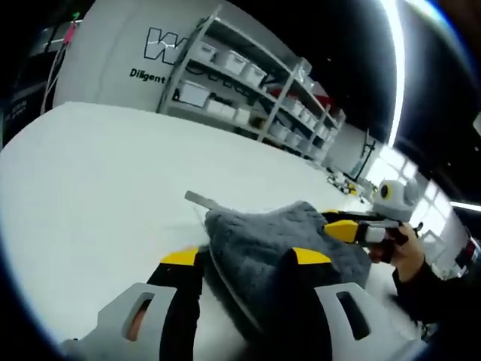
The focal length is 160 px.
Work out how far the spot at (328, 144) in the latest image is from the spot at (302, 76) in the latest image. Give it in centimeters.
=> 284
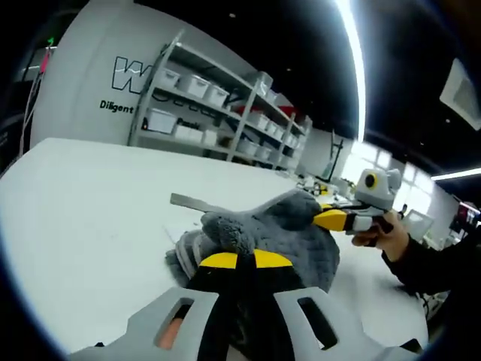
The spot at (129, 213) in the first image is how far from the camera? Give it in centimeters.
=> 14
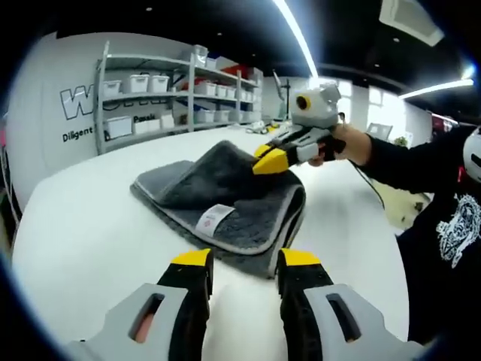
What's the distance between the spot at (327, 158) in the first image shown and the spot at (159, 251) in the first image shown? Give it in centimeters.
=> 595
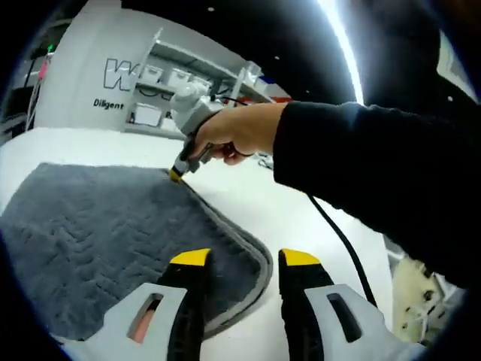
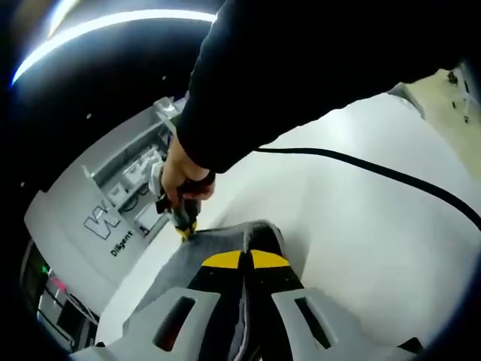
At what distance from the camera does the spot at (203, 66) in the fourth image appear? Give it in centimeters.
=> 192
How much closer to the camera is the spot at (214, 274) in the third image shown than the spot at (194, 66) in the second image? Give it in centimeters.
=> 169
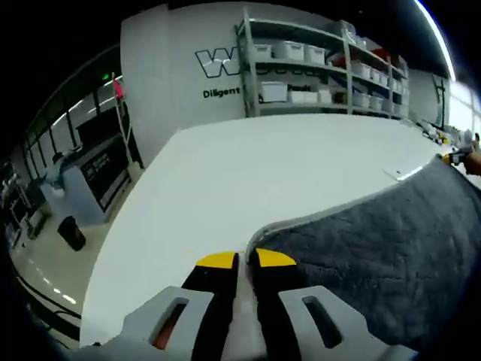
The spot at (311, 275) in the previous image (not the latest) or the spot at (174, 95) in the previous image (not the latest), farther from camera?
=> spot at (174, 95) in the previous image (not the latest)
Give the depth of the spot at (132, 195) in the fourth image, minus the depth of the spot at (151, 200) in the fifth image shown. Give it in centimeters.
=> -214
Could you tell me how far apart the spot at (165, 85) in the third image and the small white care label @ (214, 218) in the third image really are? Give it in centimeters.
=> 243
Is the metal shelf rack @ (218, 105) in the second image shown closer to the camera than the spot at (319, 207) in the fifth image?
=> no
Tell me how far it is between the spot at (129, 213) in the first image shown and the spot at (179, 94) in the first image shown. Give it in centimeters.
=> 197
